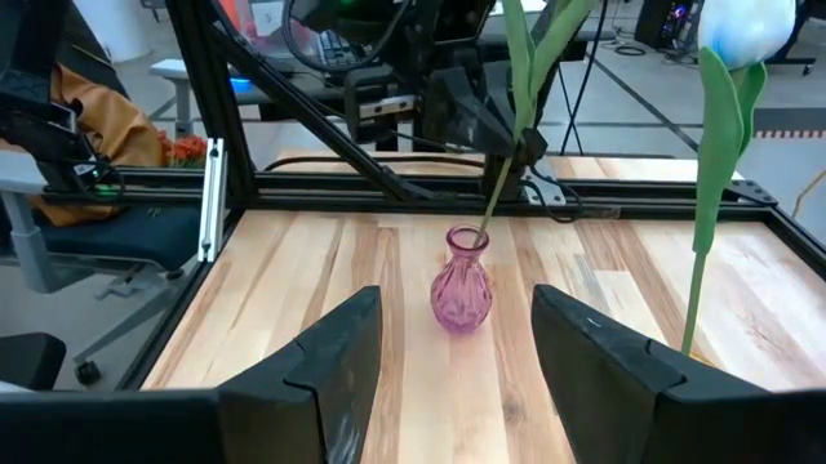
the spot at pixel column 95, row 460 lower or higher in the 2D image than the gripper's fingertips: Lower.
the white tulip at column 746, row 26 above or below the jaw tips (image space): Above.
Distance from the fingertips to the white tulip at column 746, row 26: 17.3 centimetres.
